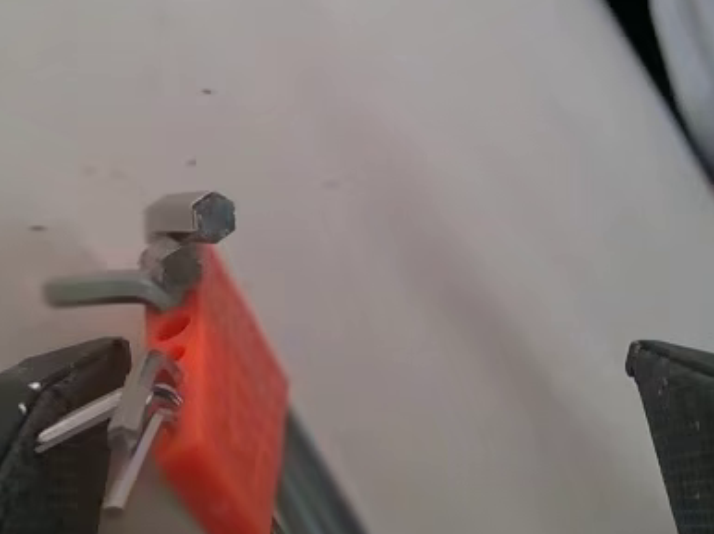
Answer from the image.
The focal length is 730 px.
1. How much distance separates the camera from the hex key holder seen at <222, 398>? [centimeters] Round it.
Approximately 8 centimeters
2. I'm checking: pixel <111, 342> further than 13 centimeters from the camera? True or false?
False
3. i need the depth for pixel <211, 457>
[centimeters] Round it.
Approximately 7 centimeters
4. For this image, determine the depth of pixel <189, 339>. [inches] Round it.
Approximately 3 inches
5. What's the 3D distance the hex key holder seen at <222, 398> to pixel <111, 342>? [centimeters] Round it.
Approximately 2 centimeters
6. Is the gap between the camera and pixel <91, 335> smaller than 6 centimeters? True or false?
False
